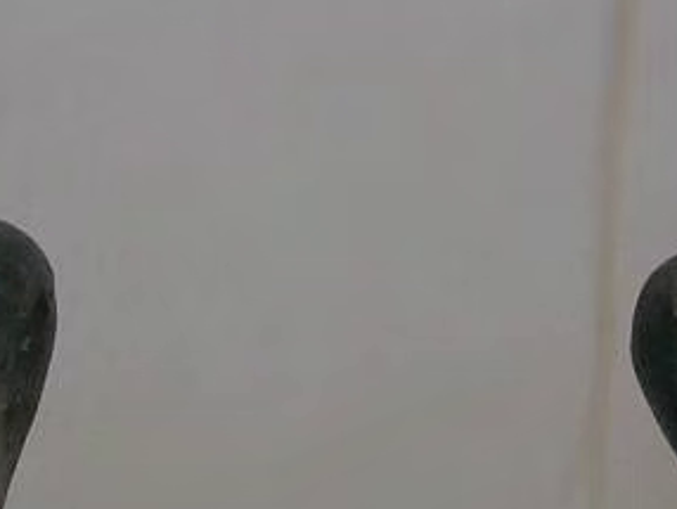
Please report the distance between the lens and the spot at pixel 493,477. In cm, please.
37.7 centimetres from the camera.
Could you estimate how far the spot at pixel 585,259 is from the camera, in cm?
The camera is 31.9 centimetres from the spot at pixel 585,259.
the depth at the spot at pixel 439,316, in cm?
Depth: 30.6 centimetres.
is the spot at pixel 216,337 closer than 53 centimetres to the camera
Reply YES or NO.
YES
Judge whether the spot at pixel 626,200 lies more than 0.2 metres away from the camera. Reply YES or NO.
YES
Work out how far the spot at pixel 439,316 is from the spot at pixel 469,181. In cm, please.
roughly 5.0 centimetres
